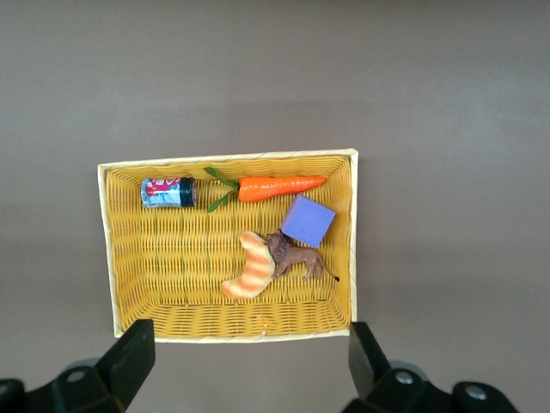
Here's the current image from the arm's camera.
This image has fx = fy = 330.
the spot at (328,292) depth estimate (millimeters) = 574
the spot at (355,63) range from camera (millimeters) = 539
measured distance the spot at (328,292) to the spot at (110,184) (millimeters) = 397
